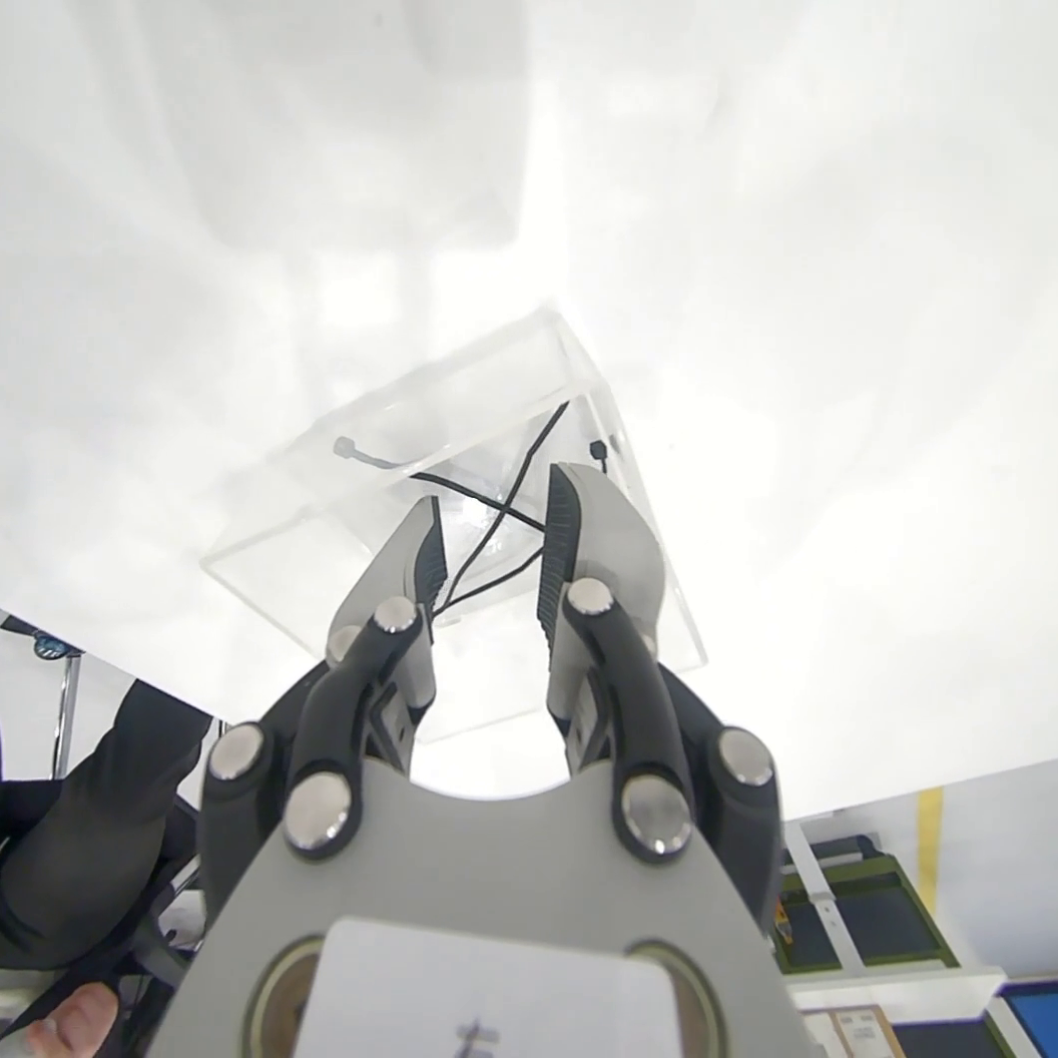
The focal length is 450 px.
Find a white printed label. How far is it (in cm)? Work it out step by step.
Position in the image: (390, 990)
Edges: (313, 988), (671, 988)
Size in pixels = 671 − 313 = 358 px
Actual size ≈ 3.4 cm
Distance from the camera = focal length × actual size / size in pixels = 450 × 3.4 / 358 = 4.3 cm
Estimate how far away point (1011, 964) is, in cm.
314.7
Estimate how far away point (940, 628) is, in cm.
18.3
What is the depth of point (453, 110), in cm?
8.5
